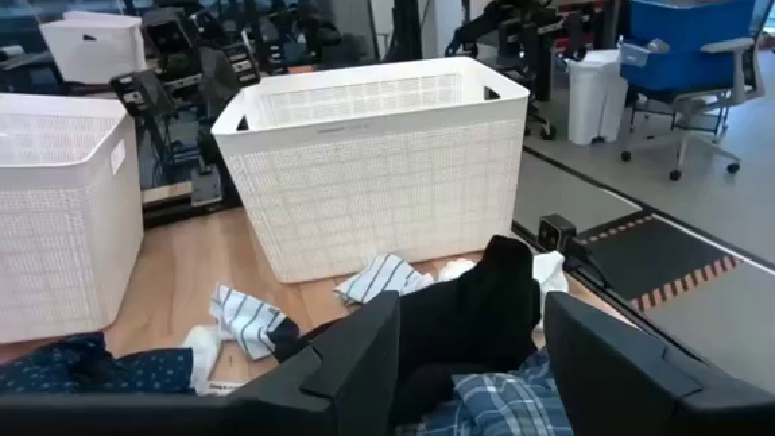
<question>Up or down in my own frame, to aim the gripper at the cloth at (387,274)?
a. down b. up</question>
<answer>a. down</answer>
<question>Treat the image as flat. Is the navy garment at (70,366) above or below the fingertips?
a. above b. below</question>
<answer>b. below</answer>
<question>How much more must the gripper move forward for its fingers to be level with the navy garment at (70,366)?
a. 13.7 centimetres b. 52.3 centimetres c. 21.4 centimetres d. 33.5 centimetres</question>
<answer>c. 21.4 centimetres</answer>
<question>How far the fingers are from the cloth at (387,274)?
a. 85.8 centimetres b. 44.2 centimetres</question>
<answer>b. 44.2 centimetres</answer>
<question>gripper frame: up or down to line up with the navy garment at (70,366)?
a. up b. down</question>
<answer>b. down</answer>
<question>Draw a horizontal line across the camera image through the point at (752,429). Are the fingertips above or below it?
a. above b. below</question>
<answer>a. above</answer>
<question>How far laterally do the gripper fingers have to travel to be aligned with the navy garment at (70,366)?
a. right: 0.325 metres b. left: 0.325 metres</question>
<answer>b. left: 0.325 metres</answer>
